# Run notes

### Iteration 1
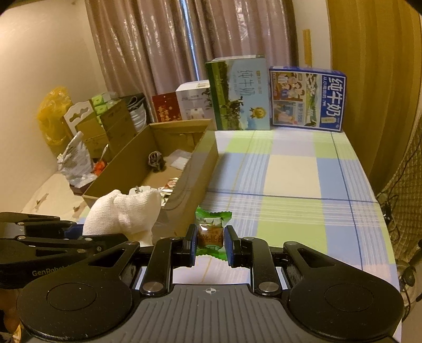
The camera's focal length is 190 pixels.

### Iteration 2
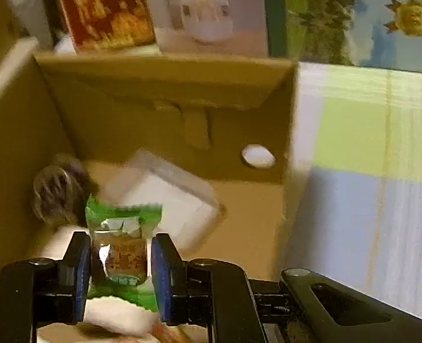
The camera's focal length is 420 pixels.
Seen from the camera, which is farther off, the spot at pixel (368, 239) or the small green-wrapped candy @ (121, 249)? spot at pixel (368, 239)
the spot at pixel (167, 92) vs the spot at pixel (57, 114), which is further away spot at pixel (57, 114)
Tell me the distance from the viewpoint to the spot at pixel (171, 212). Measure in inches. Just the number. 13.9
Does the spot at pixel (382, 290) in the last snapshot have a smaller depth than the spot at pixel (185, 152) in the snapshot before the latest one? yes
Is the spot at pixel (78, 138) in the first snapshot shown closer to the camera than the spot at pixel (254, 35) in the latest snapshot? no
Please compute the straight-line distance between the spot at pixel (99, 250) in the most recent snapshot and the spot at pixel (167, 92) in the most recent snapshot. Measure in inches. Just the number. 7.8
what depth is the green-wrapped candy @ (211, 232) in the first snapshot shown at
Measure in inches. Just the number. 5.4
